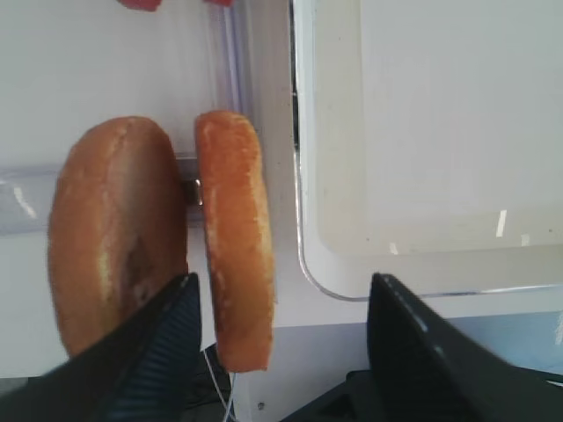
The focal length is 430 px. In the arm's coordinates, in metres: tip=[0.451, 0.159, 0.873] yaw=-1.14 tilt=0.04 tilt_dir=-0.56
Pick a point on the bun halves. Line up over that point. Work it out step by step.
Bun halves: at (234, 237)
Where the gripper would land: (285, 287)
Error right in the picture ~ -0.014 m
Error up in the picture ~ 0.017 m
Picture right, in the arm's axes = (cos(yaw), sin(yaw)) = (cos(-1.14), sin(-1.14)) = (0.418, -0.909)
Picture up, in the arm's axes = (-sin(yaw), cos(yaw)) = (0.909, 0.418)
Move = error right * picture right + error up * picture up = -0.014 * (0.418, -0.909) + 0.017 * (0.909, 0.418) = (0.010, 0.020) m
Goal = tip + move = (0.451, 0.159) + (0.010, 0.020) = (0.461, 0.179) m
Length of the move = sqrt(0.010**2 + 0.020**2) = 0.022 m
Lined up already (within 0.02 m)? 0.022 >= 0.02, so no
